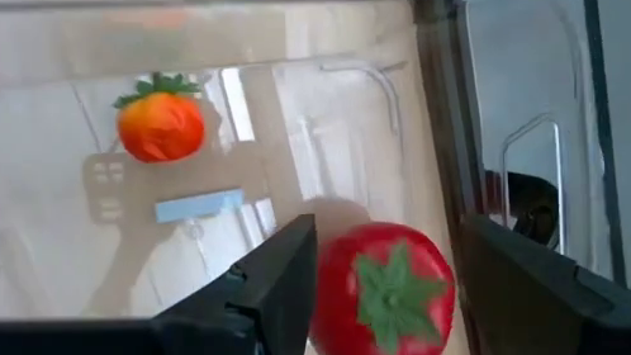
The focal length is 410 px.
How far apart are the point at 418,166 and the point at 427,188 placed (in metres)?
0.014

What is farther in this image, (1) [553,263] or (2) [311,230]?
(2) [311,230]

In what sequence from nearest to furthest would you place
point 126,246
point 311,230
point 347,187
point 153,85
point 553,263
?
point 553,263, point 311,230, point 153,85, point 126,246, point 347,187

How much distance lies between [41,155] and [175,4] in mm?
85

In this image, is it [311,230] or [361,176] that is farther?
[361,176]

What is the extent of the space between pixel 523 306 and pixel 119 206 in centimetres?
17.0

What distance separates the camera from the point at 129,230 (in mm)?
189

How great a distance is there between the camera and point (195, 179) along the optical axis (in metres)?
0.195

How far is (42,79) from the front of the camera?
0.173 m

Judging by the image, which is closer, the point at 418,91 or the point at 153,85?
the point at 153,85

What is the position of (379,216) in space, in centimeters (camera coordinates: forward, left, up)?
(22.8, -3.6, -2.1)

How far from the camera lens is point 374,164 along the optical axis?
0.224 meters

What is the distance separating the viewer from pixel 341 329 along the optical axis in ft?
0.538

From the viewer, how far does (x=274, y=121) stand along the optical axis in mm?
204

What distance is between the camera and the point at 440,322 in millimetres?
166

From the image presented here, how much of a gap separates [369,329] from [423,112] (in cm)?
12.5

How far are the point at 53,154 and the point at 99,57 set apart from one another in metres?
0.044

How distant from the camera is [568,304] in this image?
58mm

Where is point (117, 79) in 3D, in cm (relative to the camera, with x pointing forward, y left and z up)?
(18.1, 8.5, 4.2)

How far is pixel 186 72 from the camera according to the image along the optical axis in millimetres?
189

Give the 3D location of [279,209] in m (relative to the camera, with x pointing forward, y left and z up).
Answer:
(0.210, 0.018, -0.016)

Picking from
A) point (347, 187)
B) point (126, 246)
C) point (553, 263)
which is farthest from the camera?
point (347, 187)
